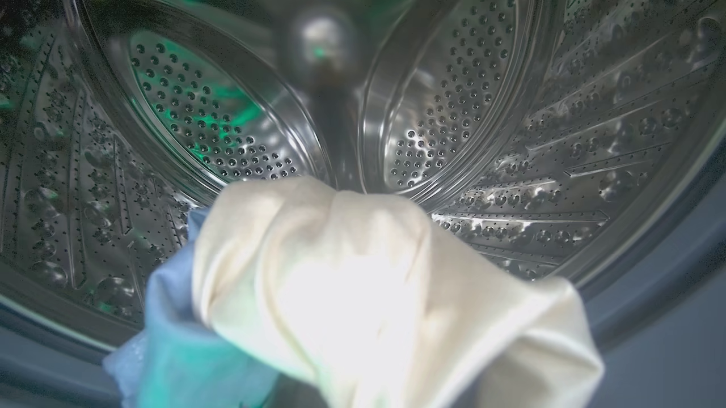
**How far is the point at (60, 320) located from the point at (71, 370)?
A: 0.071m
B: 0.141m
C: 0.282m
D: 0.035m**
D

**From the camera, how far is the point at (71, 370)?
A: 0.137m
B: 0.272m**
A

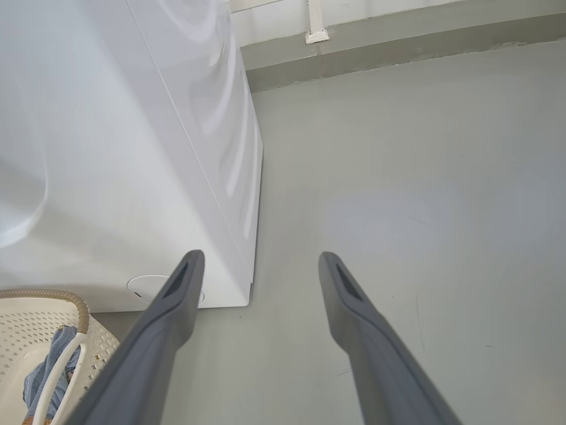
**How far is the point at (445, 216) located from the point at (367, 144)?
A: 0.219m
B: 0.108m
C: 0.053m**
A

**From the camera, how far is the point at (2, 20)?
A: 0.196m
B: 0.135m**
B

